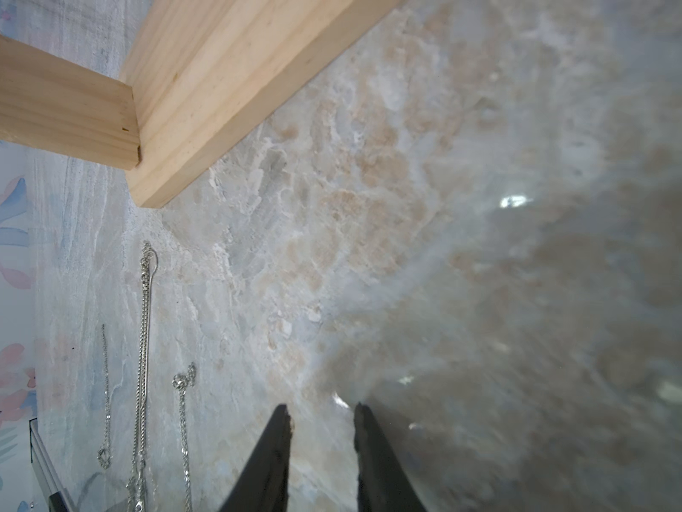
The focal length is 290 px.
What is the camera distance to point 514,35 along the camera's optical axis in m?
0.072

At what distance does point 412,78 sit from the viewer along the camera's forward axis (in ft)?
0.280

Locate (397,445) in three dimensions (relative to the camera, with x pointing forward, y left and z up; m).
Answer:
(0.093, -0.018, -0.056)

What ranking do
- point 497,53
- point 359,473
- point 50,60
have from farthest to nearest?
point 50,60
point 359,473
point 497,53

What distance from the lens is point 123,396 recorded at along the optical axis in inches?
8.92

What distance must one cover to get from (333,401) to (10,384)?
734 mm

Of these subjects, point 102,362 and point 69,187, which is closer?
point 102,362

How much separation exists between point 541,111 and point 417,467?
0.318ft

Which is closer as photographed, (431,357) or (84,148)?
(431,357)

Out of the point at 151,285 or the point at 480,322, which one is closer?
the point at 480,322

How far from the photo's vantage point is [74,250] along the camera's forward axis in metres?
0.294

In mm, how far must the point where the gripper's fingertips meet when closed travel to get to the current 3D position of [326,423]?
16

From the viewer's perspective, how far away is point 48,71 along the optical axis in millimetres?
134

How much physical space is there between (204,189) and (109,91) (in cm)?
8.2

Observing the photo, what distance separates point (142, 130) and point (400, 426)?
19.4 centimetres

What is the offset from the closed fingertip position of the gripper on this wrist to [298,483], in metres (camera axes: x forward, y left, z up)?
(0.023, 0.014, -0.037)

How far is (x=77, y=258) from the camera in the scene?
0.287 metres

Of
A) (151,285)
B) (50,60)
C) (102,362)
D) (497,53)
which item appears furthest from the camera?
(102,362)

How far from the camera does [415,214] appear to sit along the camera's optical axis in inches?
3.41

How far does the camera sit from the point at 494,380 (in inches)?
3.02

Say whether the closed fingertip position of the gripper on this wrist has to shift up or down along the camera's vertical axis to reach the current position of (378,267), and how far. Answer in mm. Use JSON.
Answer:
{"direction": "up", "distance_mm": 47}

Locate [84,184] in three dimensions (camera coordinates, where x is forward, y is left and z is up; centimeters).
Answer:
(26.6, 25.1, 6.5)

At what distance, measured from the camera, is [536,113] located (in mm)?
70

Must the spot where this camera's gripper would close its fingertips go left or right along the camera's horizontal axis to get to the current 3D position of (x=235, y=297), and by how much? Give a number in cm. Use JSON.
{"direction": "left", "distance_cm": 4.7}

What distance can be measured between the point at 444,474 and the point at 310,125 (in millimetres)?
115

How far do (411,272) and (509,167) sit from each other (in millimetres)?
36

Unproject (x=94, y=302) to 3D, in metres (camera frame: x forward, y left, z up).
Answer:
(0.261, 0.235, -0.041)
